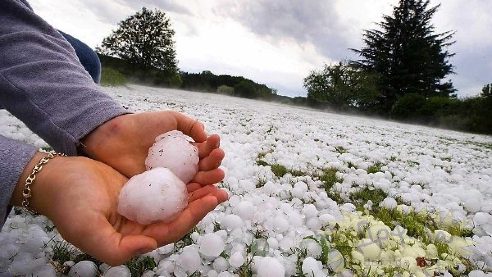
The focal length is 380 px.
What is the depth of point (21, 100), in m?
0.43
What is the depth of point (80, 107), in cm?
43.9
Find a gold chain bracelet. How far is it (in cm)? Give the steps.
Position in the image: (33, 178)
Edge pixels: (22, 206), (51, 151)
Apparent span = sqrt((51 - 22)^2 + (206 - 151)^2) = 62 px
Physical span ≈ 5.5 cm
Distance = focal length * physical span / apparent span = 380 * 5.5 / 62 = 33.7 cm
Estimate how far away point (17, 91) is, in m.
0.42
